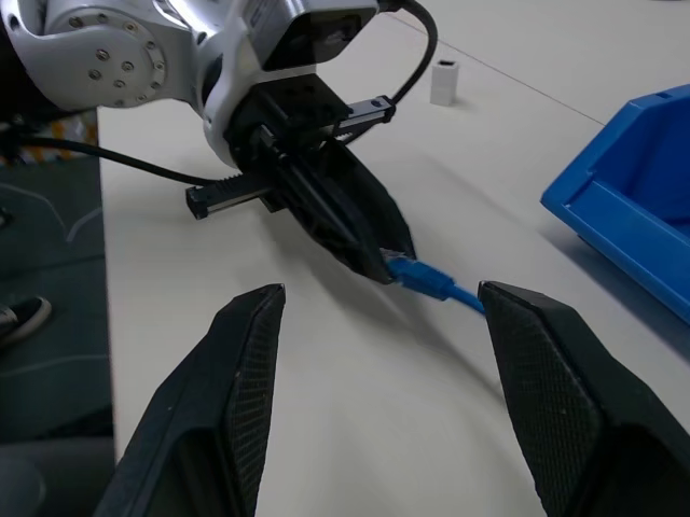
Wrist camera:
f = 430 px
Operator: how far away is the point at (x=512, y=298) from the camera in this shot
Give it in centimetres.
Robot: 8.7 cm.
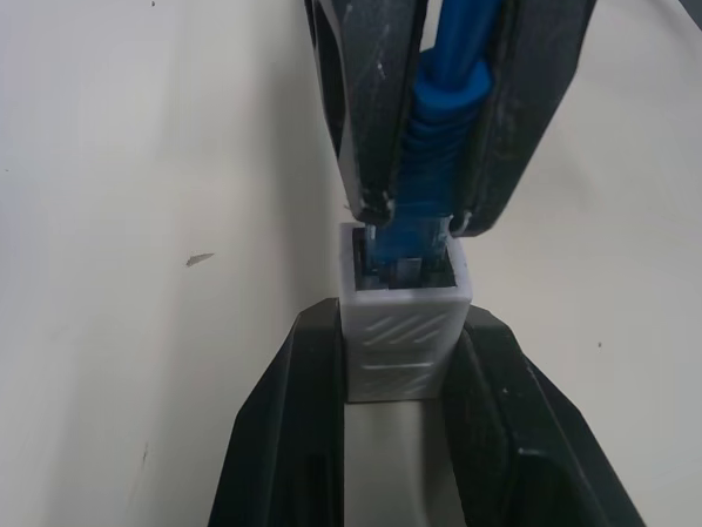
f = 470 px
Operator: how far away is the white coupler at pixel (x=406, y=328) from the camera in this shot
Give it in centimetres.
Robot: 7.6 cm.
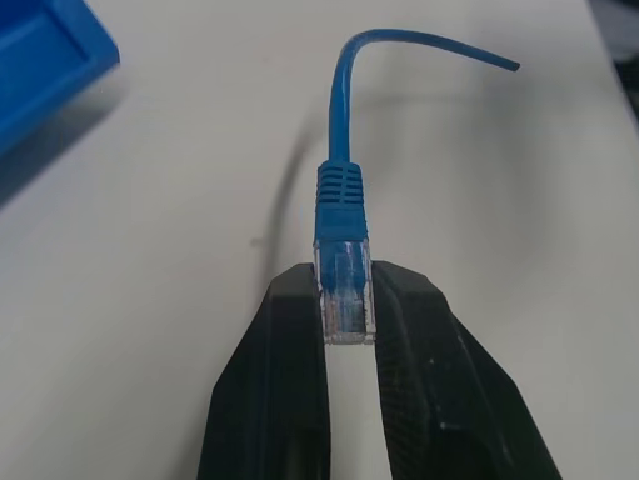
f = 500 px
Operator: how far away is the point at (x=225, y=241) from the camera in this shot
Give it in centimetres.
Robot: 17.1 cm.
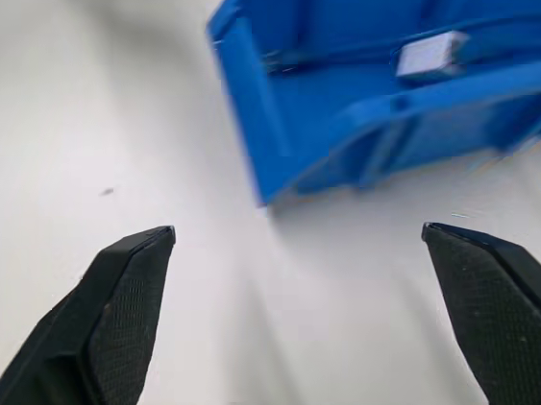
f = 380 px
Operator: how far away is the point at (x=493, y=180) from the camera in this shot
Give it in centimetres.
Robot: 22.0 cm.
